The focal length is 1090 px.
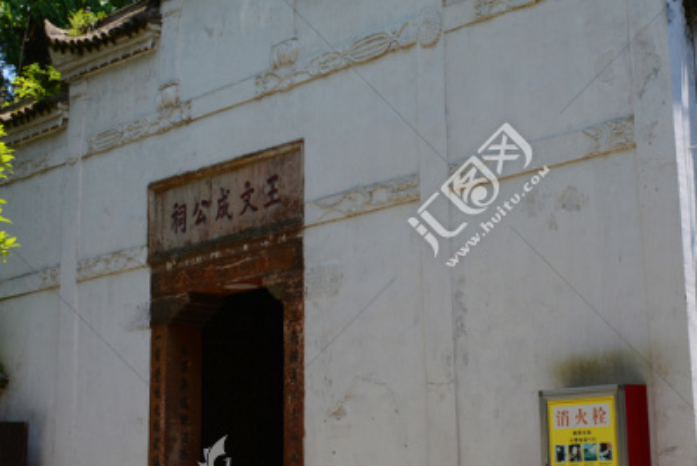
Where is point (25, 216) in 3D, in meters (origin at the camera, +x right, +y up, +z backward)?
(-4.01, 0.22, -14.23)

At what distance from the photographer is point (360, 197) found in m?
9.60

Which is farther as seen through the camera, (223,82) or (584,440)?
(223,82)

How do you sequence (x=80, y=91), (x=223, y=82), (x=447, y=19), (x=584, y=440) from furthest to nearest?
(x=80, y=91)
(x=223, y=82)
(x=447, y=19)
(x=584, y=440)

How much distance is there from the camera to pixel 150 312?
39.0 feet

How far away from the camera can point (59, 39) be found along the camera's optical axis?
522 inches

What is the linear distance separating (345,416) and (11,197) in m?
6.89

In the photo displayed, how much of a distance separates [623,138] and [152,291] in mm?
6000

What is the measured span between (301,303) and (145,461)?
9.21 ft

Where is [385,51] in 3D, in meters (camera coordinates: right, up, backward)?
(0.33, 1.61, -9.60)

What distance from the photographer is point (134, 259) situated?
12197 millimetres

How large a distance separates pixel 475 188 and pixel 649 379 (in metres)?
2.16

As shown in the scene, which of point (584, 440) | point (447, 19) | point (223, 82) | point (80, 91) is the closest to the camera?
point (584, 440)

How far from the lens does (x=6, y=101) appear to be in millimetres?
16703

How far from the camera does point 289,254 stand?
10.3 metres

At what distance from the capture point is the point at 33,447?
1326cm

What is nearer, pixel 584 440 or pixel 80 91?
pixel 584 440

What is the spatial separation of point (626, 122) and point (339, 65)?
3.23 m

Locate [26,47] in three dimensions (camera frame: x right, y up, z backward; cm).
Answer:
(-498, 291, -1766)

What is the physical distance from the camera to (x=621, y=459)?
710 cm

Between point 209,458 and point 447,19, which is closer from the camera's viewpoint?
point 447,19

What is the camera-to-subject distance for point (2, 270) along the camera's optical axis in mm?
14474

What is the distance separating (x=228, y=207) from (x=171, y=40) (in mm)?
2239
